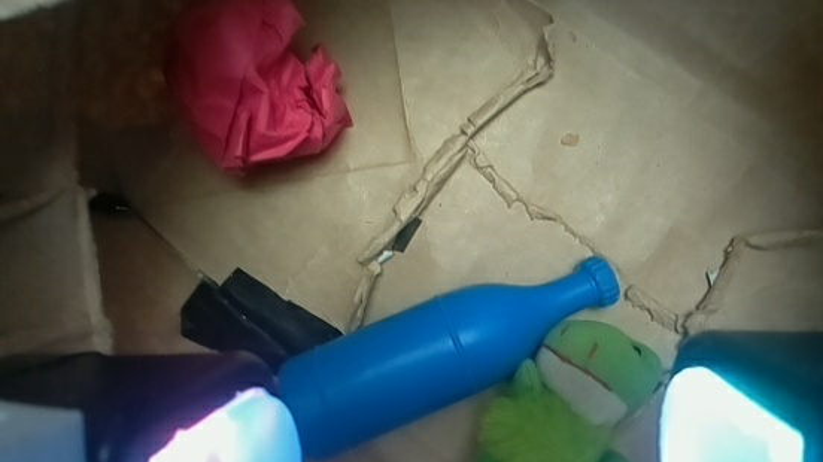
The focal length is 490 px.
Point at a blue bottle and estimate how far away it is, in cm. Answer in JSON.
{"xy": [434, 358], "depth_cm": 14.9}
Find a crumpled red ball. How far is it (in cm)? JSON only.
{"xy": [255, 84], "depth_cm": 14.0}
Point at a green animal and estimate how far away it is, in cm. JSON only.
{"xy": [559, 432], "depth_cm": 14.2}
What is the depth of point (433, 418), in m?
0.169
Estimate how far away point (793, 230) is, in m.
0.167
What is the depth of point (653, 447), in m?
0.165
